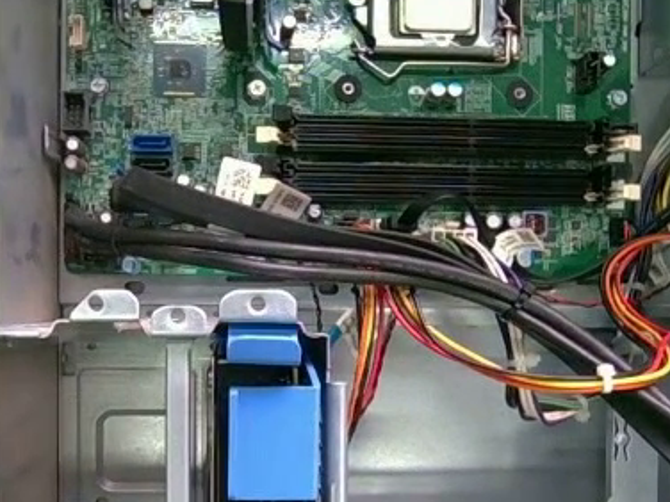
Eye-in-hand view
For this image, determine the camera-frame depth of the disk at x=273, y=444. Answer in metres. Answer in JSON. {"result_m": 0.153}
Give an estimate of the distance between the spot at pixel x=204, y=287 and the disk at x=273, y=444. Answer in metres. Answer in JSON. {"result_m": 0.157}
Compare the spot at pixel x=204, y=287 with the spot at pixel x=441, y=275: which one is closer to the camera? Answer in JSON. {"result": "spot at pixel x=441, y=275"}
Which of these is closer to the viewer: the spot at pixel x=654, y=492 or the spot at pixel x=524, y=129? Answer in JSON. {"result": "spot at pixel x=654, y=492"}
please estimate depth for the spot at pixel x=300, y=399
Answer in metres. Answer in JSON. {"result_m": 0.156}
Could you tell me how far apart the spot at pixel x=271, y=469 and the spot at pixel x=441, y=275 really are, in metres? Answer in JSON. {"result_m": 0.110}
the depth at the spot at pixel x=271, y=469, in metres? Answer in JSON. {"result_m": 0.153}
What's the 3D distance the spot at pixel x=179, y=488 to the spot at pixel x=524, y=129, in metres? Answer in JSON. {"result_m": 0.224}
